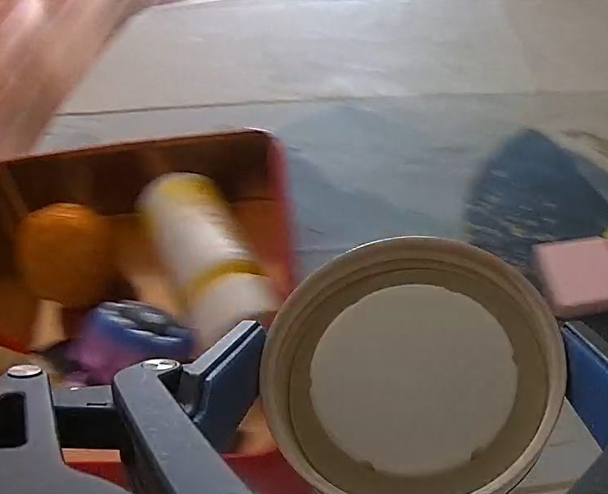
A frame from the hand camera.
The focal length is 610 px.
Question: Pixel 405,128 and pixel 113,20: which one is nearer to the camera?
Answer: Pixel 405,128.

Question: How much larger is the depth of pixel 164,198 than that of pixel 290,441, in cm? Roughly is fine.
Answer: 16 cm.

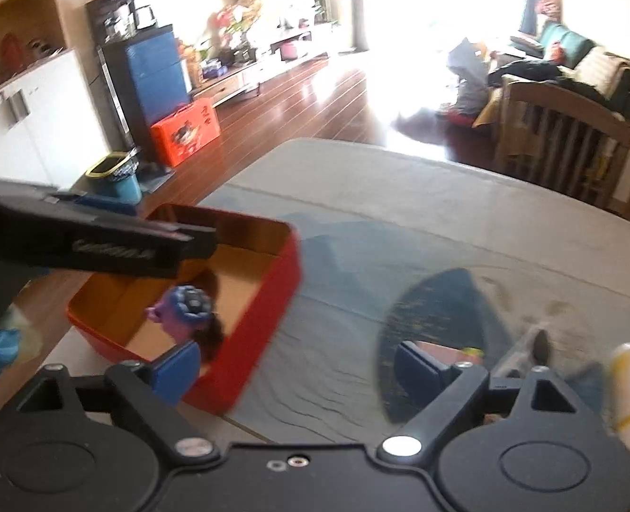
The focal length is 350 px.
Question: Pixel 78,172 and pixel 425,31: which one is nearer to the camera?
Answer: Pixel 78,172.

Question: How much larger is the depth of pixel 278,2 than that of pixel 97,76, in cm? Roughly is fine.
Answer: 126 cm.

